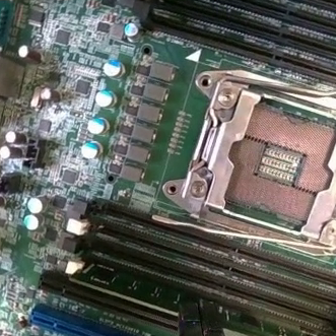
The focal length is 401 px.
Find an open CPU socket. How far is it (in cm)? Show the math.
Position in the image: (277, 162)
Opposite edges: (260, 238), (305, 90)
Size in the image = sqrt((305 - 260)**2 + (238 - 90)**2) = 155 px
Real size ~ 7.6 cm
Depth = focal length * real size / size in the image = 401 * 7.6 / 155 = 19.7 cm
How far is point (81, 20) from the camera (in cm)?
19.9
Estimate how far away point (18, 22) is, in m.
0.202
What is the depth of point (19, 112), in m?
0.209
